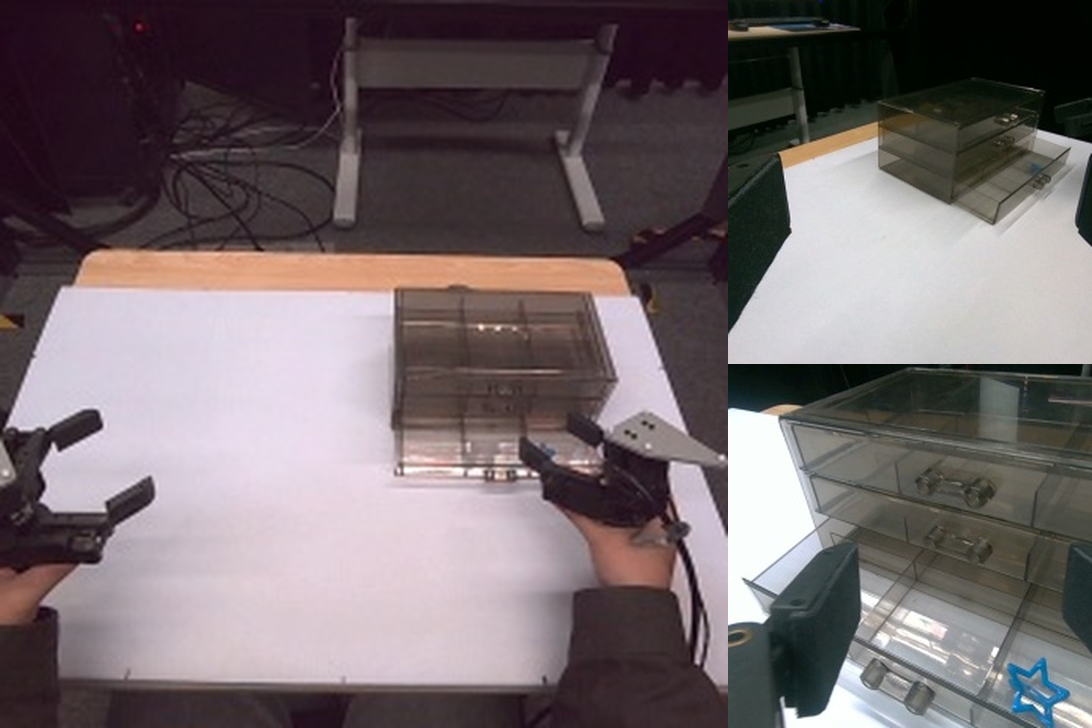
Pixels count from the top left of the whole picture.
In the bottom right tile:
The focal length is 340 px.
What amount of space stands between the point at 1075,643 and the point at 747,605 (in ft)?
0.660

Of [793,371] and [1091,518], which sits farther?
[793,371]

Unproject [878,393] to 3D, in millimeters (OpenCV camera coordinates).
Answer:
(-22, -110, 246)

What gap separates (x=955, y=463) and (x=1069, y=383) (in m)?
0.121

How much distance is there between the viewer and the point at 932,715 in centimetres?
16.0

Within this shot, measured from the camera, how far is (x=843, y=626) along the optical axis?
8.3cm

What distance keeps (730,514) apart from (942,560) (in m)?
0.232

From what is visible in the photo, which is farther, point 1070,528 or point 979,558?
point 979,558

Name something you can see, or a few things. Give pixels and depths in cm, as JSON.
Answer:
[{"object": "bottom drawer", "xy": [938, 638], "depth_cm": 19.2}, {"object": "blue star", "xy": [1036, 690], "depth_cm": 15.7}, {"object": "drawer knob", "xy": [895, 685], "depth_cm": 15.7}]

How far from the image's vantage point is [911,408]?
27.6 centimetres

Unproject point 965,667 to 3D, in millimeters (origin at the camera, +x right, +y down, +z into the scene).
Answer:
(29, 63, 176)

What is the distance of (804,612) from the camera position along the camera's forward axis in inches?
2.56

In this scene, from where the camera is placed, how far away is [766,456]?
43.2 centimetres

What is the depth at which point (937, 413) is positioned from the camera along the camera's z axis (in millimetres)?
268

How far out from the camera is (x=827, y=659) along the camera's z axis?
0.072 meters

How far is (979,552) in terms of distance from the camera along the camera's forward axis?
0.165 metres

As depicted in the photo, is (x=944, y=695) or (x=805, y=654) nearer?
(x=805, y=654)

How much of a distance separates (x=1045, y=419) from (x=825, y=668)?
217 millimetres
